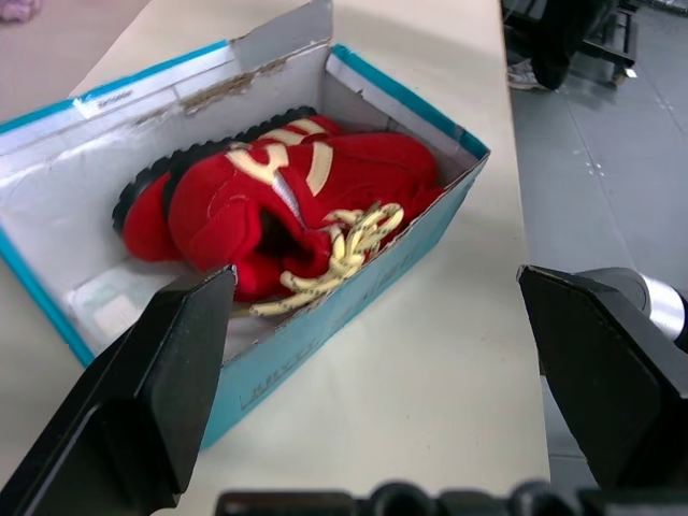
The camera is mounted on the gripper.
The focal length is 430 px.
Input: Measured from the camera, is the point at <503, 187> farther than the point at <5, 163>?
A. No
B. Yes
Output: B
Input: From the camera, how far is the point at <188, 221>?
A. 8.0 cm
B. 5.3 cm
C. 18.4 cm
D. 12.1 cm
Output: C
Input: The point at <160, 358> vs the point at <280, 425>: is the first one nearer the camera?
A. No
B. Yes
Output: B
